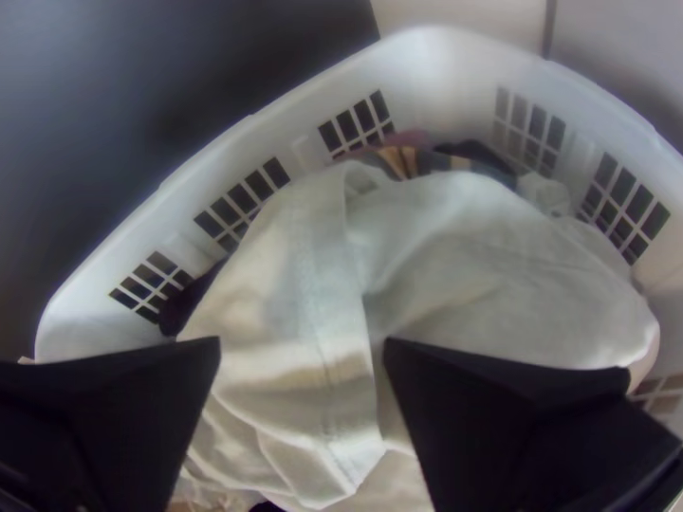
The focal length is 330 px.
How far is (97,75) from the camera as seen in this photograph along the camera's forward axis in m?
0.463

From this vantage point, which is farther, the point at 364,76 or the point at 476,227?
the point at 364,76

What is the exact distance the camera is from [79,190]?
1.948ft

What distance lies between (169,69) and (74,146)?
0.921 ft

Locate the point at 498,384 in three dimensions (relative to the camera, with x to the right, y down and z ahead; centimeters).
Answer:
(3.4, 2.6, 6.0)

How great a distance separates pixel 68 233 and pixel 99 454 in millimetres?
893

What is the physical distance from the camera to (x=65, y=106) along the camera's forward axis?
45.4 centimetres

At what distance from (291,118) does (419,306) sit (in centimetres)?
21.2

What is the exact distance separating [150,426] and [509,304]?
0.493ft

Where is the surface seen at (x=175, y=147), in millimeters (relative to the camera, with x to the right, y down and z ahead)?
(-405, -276, 709)

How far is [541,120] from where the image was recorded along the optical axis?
0.785ft

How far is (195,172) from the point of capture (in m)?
0.262

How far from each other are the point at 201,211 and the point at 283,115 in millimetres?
119

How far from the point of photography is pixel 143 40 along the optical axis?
481mm

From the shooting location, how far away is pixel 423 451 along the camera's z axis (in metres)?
0.085

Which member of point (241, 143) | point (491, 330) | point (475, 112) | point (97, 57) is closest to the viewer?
point (491, 330)

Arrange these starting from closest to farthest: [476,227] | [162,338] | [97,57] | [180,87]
[476,227]
[162,338]
[97,57]
[180,87]

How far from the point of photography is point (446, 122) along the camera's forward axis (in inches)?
13.28

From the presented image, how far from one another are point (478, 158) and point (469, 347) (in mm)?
252

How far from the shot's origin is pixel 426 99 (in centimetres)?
32.2

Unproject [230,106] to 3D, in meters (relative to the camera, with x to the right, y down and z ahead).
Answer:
(-0.268, -0.380, 0.730)

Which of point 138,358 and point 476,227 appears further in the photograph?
point 476,227

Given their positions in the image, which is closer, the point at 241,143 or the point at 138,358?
the point at 138,358
